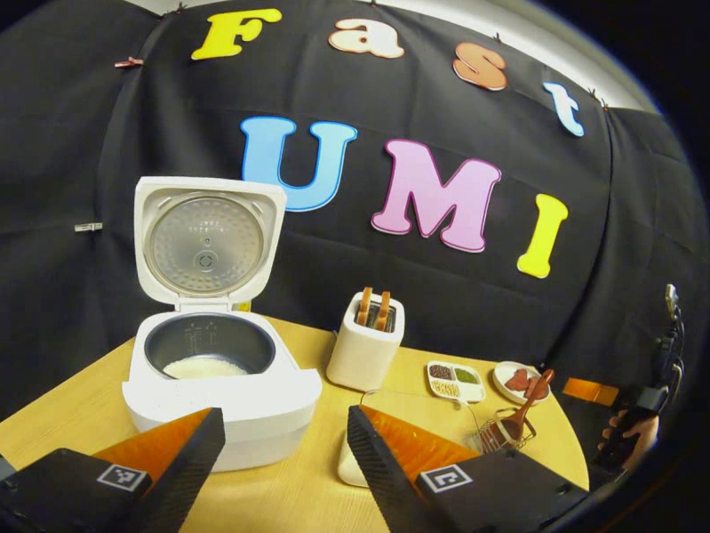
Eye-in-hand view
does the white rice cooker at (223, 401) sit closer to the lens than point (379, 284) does Yes
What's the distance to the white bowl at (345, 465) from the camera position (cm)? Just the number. 31.4
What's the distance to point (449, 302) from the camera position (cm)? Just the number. 76.1
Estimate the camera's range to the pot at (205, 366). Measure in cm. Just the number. 41.2
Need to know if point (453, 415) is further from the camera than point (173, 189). Yes
